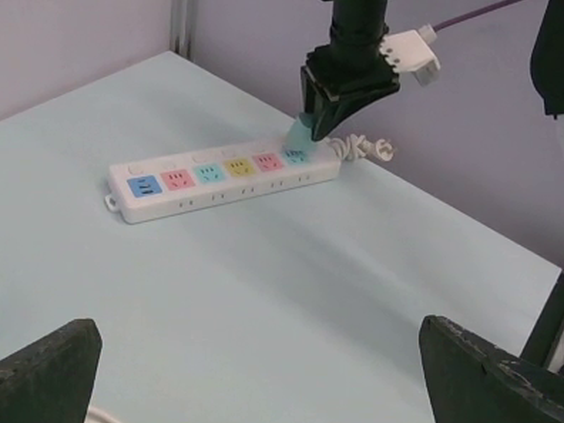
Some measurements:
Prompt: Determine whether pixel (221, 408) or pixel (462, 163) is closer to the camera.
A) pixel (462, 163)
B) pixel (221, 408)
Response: B

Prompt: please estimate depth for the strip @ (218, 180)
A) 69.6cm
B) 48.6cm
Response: A

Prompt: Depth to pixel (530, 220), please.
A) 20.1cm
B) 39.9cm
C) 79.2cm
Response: C

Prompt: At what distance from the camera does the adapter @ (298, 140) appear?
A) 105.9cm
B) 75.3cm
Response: B

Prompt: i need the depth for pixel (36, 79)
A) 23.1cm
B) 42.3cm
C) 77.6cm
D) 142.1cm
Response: C

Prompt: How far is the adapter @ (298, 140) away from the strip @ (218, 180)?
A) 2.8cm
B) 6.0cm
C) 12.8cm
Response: C

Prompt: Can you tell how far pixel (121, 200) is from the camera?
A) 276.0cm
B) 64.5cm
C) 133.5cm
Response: B

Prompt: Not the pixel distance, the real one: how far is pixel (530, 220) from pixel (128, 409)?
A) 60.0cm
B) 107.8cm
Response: A

